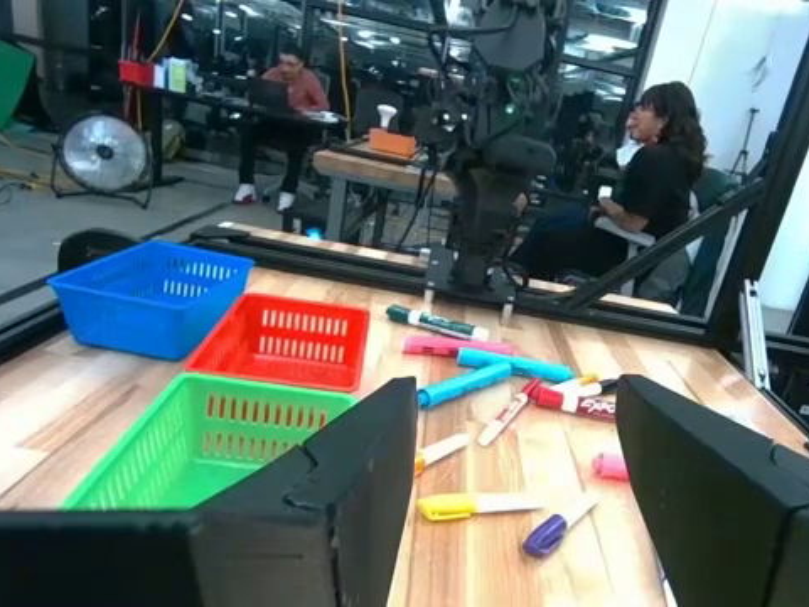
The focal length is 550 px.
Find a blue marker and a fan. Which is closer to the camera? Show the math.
Blue marker: pixel (440, 393), depth: about 47.5 cm
Fan: pixel (100, 150), depth: about 335.9 cm
Comparison: 47.5 < 335.9
Closer: blue marker
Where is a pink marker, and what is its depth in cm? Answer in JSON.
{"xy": [440, 346], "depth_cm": 57.6}
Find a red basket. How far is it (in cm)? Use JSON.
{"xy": [283, 339], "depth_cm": 50.1}
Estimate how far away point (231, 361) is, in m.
0.446
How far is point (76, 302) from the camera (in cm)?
43.4
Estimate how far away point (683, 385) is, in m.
0.628
